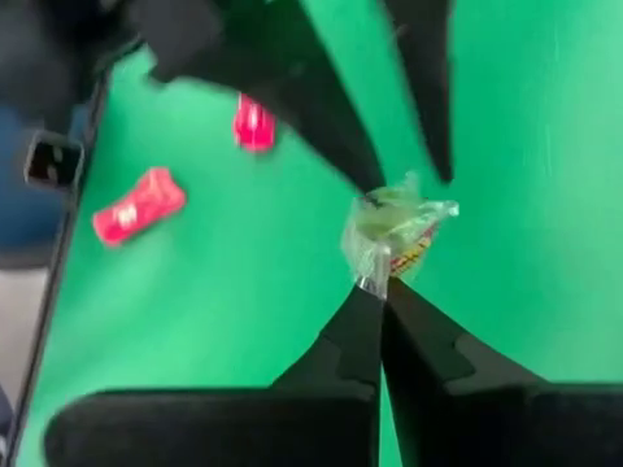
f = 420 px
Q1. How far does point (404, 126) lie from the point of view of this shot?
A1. 27.7 centimeters

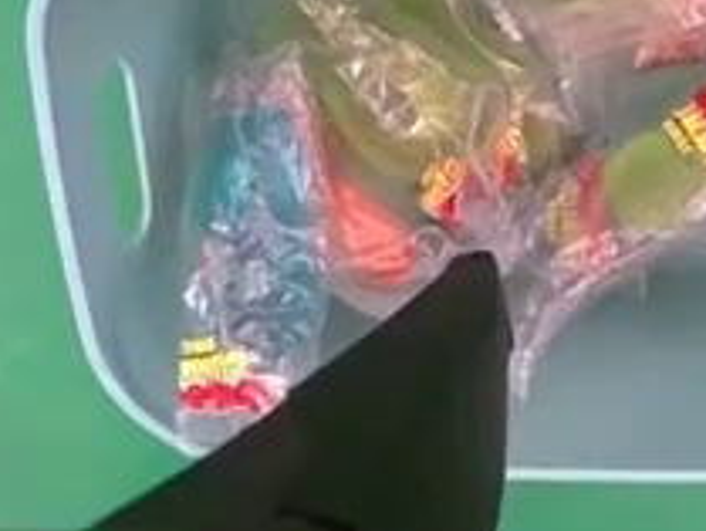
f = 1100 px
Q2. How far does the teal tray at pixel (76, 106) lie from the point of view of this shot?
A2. 17.8 centimeters

